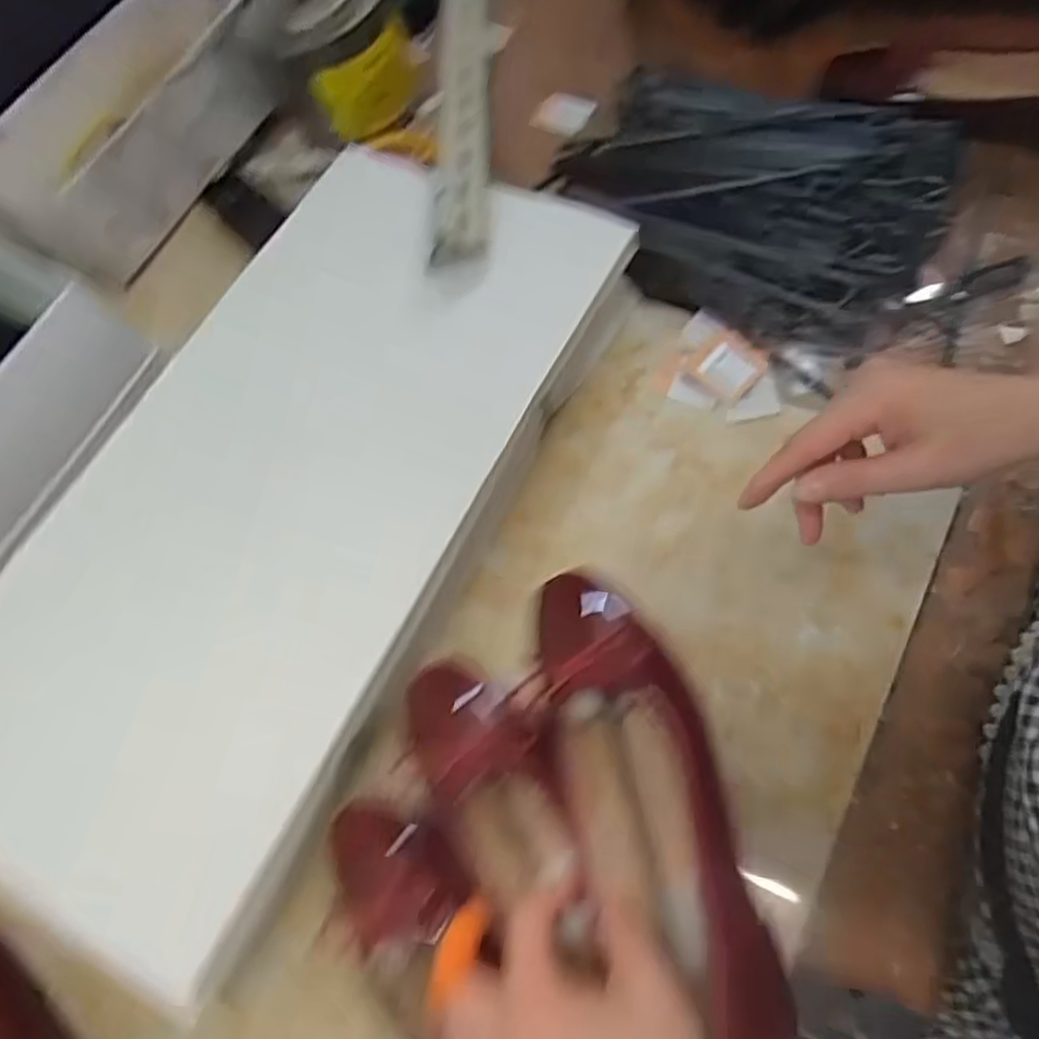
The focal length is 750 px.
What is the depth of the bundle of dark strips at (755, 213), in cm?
62.4
